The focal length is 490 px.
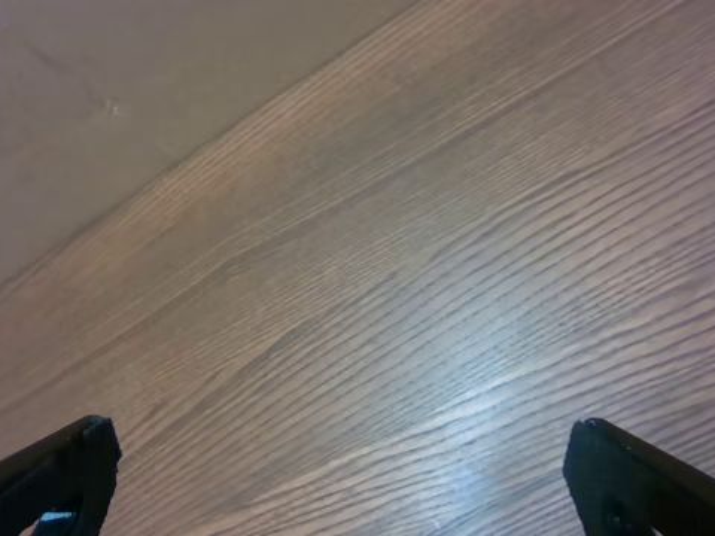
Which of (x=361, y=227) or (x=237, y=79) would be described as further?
(x=237, y=79)

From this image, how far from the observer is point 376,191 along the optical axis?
458 mm

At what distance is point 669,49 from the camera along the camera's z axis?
0.401 metres

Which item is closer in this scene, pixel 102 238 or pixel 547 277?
pixel 547 277

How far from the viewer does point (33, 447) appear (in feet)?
0.243

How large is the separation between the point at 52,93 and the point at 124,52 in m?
0.077

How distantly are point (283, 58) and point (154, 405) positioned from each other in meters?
0.380

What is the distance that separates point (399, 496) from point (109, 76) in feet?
1.473

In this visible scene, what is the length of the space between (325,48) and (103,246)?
345mm

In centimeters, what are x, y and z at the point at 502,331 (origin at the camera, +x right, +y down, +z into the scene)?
(11.3, 4.9, 38.0)

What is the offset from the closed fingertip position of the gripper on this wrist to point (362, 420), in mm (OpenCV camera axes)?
(7, 91, 302)

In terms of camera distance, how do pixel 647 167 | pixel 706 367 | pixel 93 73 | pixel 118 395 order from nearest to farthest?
pixel 706 367, pixel 647 167, pixel 93 73, pixel 118 395

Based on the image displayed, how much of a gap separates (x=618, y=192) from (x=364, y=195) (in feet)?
0.698

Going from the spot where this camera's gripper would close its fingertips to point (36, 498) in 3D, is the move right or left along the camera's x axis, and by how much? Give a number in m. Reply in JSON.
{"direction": "left", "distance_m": 0.044}

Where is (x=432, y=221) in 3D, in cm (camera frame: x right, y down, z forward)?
(6.6, -4.1, 42.8)

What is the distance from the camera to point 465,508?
35.2 centimetres

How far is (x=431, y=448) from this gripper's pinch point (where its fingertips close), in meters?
0.302

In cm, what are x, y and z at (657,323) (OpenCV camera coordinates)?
(21.2, 3.9, 34.6)

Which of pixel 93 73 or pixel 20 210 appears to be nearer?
pixel 93 73

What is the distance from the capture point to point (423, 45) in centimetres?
48.9

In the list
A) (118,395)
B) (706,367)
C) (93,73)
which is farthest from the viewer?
(118,395)

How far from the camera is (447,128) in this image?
451 millimetres

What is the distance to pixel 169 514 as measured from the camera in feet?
1.416

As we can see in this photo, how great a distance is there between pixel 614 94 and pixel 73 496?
1.499ft

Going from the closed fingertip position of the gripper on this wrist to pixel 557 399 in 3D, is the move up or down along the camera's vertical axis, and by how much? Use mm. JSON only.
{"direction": "down", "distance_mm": 61}

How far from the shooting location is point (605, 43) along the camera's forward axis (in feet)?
1.383

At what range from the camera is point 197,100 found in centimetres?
50.4
